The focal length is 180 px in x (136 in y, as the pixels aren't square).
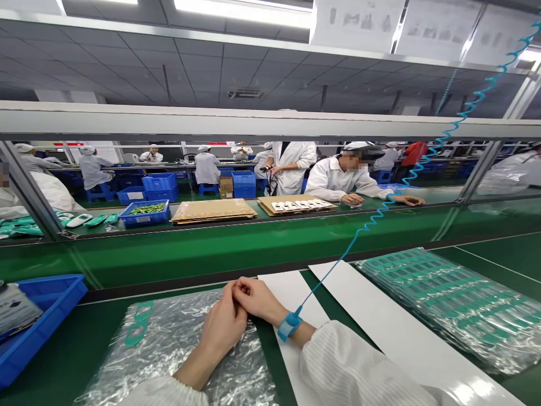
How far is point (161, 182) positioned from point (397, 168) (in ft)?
22.199

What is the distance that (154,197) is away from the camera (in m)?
3.101

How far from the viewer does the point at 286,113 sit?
1.118 ft

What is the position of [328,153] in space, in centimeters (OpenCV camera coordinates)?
(147.8, -173.7, 471.0)

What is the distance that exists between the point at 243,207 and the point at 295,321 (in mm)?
698

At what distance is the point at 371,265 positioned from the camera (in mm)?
494

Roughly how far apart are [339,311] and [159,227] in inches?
29.75

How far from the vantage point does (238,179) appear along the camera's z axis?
3100 millimetres

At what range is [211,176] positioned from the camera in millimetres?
3302

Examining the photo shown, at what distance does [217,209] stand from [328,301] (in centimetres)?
69.5

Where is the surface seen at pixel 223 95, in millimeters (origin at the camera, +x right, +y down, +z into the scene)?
(-1122, -3401, 4003)

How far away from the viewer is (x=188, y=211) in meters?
0.862

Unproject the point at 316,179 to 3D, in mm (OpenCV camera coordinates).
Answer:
(319, -223, 1283)

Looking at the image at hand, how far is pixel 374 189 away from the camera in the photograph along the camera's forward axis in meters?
1.289

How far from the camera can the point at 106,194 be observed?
11.238 ft

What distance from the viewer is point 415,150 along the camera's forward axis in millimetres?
4949
